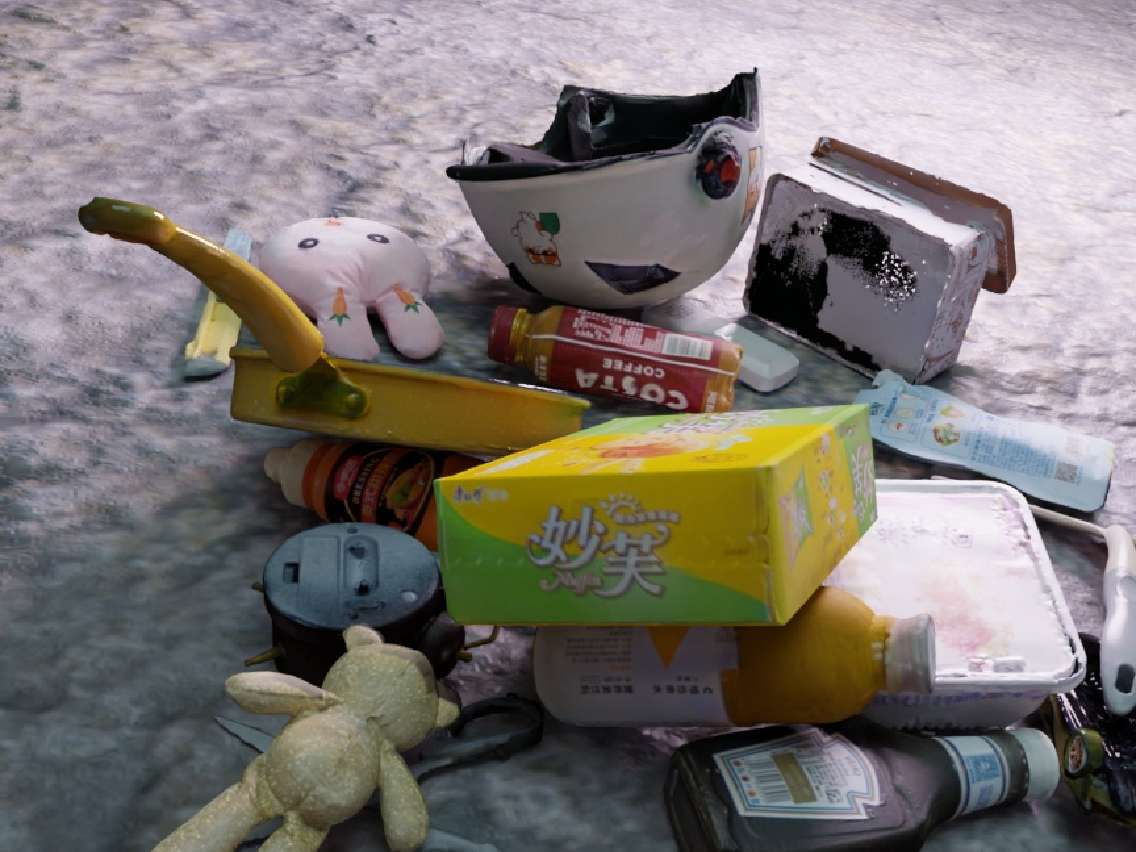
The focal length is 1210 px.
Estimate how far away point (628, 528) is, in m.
0.561
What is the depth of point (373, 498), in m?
0.646
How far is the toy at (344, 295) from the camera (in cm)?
87.4
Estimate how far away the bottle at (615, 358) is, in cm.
85.0
